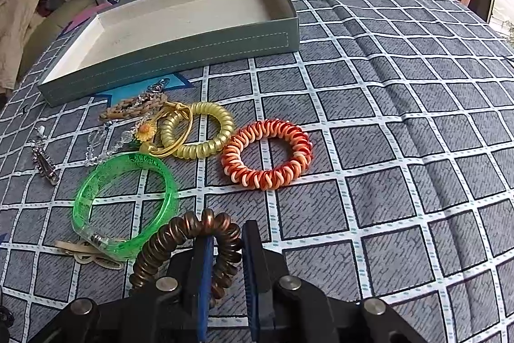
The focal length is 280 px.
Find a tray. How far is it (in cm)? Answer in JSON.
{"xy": [221, 17], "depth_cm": 32.5}
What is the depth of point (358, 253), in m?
0.130
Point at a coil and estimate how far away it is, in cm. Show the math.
Position in the image: (286, 172)
Edge pixels: (223, 170), (309, 140)
Size in pixels = √((309 − 223)² + (170 − 140)²) = 91 px
Actual size ≈ 5.7 cm
Depth = focal length × actual size / size in pixels = 280 × 5.7 / 91 = 17.5 cm
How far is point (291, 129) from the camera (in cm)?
17.7
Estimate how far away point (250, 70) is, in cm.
24.4
